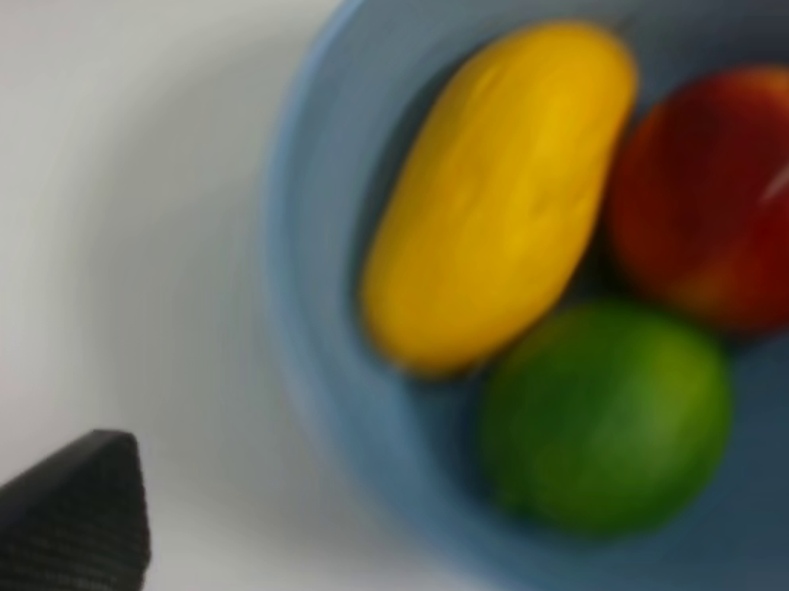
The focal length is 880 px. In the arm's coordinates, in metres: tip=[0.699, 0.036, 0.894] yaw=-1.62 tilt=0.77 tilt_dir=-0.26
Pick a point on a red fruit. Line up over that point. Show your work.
Red fruit: at (747, 197)
Spot straight below the gripper: (382, 545)
Offset right in the image ≈ 0.080 m
Offset up in the image ≈ 0.080 m
Image right, in the arm's axes = (cos(yaw), sin(yaw)) = (cos(-1.62), sin(-1.62)) = (-0.049, -0.999)
Image up, in the arm's axes = (-sin(yaw), cos(yaw)) = (0.999, -0.049)
Move = offset right × image right + offset up × image up = 0.080 × (-0.049, -0.999) + 0.080 × (0.999, -0.049) = (0.076, -0.084) m
New position = tip + move = (0.699, 0.036) + (0.076, -0.084) = (0.775, -0.048) m
Length of the move = √(0.076² + (-0.084)²) = 0.113 m
Lined up to begin with (within 0.02 m)? 0.113 ≥ 0.02, so no
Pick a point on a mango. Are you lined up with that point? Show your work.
Mango: at (496, 197)
Spot straight below the gripper: (382, 545)
Offset right in the image ≈ 0.019 m
Offset up in the image ≈ 0.083 m
Image right, in the arm's axes = (cos(yaw), sin(yaw)) = (cos(-1.62), sin(-1.62)) = (-0.049, -0.999)
Image up, in the arm's axes = (-sin(yaw), cos(yaw)) = (0.999, -0.049)
Move = offset right × image right + offset up × image up = 0.019 × (-0.049, -0.999) + 0.083 × (0.999, -0.049) = (0.082, -0.023) m
New position = tip + move = (0.699, 0.036) + (0.082, -0.023) = (0.781, 0.013) m
Length of the move = √(0.082² + (-0.023)²) = 0.085 m
Lined up (within 0.02 m)? 0.085 ≥ 0.02, so no
